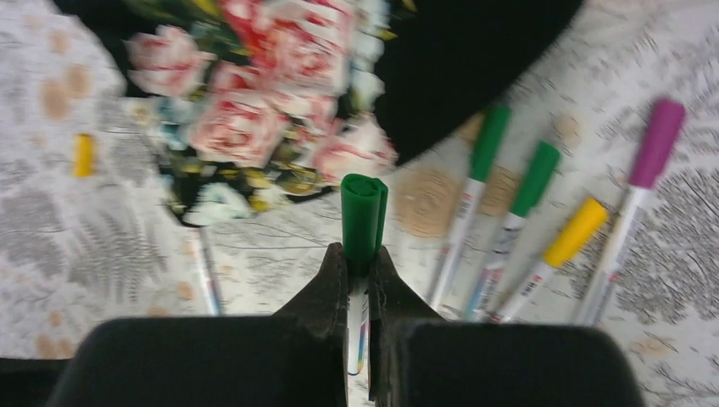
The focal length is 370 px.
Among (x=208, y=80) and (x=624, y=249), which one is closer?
(x=624, y=249)

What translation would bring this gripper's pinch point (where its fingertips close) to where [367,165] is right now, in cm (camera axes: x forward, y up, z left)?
(6.3, 4.2, -0.4)

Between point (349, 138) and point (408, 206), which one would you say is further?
point (408, 206)

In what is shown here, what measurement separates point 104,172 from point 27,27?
0.151m

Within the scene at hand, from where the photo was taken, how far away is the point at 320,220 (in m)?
0.264

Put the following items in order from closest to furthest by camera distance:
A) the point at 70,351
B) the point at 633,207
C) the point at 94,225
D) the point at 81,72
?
the point at 633,207
the point at 81,72
the point at 94,225
the point at 70,351

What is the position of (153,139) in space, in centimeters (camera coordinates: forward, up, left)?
(24.1, 4.5, 13.8)

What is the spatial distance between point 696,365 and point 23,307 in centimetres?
64.3

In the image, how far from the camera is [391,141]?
0.659 ft

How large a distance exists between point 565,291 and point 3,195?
56.1cm

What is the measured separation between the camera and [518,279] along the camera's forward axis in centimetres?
22.1

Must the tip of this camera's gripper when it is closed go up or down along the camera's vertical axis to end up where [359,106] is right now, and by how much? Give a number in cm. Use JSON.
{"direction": "up", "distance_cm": 7.4}

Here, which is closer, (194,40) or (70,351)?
(194,40)

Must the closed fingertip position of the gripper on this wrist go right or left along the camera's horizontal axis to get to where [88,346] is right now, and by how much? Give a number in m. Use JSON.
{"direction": "left", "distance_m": 0.024}

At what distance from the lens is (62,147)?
0.355 metres

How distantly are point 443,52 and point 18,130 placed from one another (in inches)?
17.34

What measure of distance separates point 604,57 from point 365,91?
12.2 cm

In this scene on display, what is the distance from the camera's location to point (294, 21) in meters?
0.217

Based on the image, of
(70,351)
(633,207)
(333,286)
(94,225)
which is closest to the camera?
(333,286)

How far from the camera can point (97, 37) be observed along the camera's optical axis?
0.791 ft

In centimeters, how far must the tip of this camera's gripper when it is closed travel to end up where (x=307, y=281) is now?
14.2

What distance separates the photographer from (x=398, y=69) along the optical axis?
185 mm

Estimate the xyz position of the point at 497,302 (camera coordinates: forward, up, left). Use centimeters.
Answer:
(22.8, -5.9, -8.4)

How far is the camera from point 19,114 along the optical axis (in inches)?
14.53

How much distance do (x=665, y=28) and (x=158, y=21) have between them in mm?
292

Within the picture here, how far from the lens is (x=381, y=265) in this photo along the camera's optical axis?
114mm

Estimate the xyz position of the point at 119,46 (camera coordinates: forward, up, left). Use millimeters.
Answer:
(235, 105, 157)
